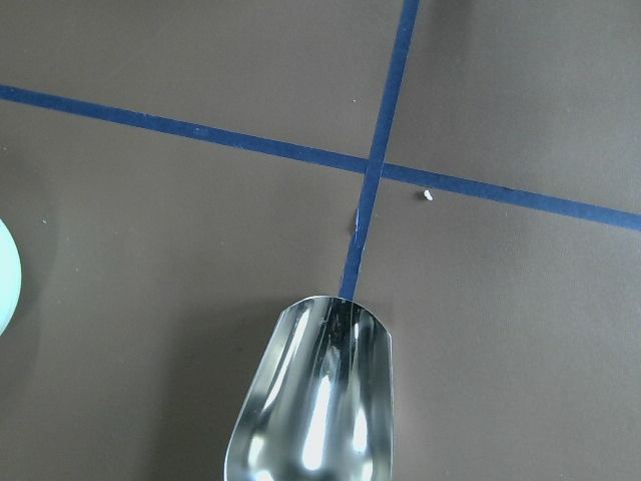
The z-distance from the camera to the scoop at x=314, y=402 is 29 cm.
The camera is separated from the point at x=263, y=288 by 31 cm.
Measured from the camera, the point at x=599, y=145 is 30 cm away.
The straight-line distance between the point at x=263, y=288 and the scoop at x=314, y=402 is 8 cm.
